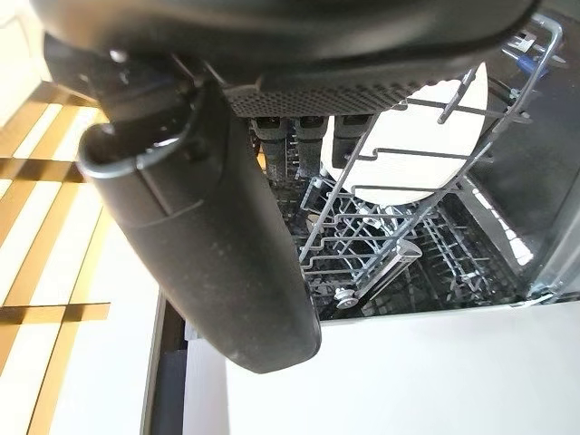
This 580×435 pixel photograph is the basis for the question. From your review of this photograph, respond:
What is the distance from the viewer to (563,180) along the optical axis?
28.1 centimetres

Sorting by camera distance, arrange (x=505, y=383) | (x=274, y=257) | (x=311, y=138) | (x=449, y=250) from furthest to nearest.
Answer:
(x=449, y=250) > (x=505, y=383) > (x=311, y=138) > (x=274, y=257)

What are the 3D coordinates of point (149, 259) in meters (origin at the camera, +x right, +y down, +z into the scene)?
(-0.031, 0.007, 0.060)

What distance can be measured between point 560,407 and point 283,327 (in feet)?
1.639

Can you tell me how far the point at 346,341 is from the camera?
0.313 m

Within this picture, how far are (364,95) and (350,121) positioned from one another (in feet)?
0.247

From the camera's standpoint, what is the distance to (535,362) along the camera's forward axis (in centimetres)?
39.1

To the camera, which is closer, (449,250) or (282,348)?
(282,348)

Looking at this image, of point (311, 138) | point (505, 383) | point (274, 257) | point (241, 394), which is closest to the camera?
point (274, 257)

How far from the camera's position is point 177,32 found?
0.040 meters

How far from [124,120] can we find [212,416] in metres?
0.251

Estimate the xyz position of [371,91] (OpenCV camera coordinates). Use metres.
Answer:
(0.019, -0.031, 0.063)

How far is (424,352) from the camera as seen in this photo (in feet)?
1.115

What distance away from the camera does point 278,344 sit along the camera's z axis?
0.268 feet

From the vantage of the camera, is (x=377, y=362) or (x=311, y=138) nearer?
(x=311, y=138)

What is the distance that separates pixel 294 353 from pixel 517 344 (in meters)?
0.482

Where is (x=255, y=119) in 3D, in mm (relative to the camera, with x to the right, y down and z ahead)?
(-15, -47, 120)

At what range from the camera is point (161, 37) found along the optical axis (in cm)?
4.1

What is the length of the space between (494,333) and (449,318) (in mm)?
77

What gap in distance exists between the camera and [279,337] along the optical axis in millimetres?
80

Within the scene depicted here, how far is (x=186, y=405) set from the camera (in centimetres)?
22.3

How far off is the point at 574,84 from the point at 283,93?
0.307 meters

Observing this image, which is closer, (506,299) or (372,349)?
(372,349)
